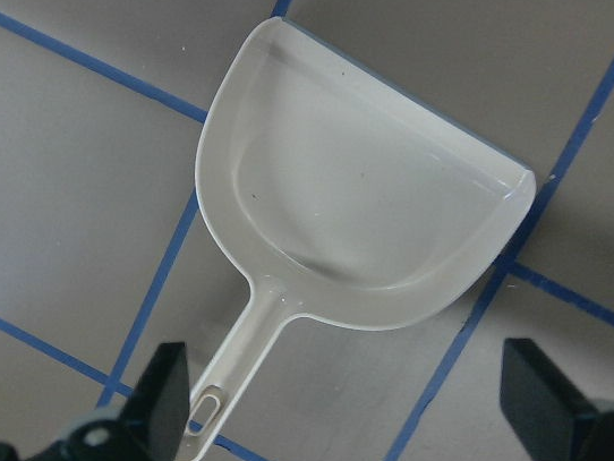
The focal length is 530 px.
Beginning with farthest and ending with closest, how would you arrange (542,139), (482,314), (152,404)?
1. (482,314)
2. (542,139)
3. (152,404)

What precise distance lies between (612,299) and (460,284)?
128mm

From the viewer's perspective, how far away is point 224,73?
0.40 m

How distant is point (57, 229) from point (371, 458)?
31.8 cm

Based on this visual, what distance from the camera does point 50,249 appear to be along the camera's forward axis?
0.44 metres

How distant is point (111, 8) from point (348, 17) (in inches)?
7.16

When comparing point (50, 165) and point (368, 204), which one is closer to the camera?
point (368, 204)

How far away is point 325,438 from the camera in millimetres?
438

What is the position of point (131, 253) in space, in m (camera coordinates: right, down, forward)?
(-0.143, 0.018, 0.432)

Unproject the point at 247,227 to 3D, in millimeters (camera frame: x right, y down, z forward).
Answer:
(-46, -3, 412)

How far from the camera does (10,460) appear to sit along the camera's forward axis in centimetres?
9.3

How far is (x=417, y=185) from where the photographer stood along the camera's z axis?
395 mm

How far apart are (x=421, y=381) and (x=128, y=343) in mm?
242

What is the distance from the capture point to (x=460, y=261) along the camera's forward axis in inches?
15.17

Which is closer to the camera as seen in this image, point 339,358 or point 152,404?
point 152,404

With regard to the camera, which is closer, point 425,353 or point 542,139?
point 542,139

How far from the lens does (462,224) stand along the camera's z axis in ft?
1.29

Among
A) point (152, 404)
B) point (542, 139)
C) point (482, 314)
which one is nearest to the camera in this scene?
point (152, 404)

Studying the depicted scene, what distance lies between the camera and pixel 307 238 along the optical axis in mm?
411

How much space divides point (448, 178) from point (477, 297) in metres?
0.10

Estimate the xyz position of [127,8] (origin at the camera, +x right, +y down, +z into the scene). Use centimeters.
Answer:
(-13.7, -17.0, 40.1)

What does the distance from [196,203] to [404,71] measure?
0.19 meters

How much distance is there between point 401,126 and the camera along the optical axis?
389 millimetres
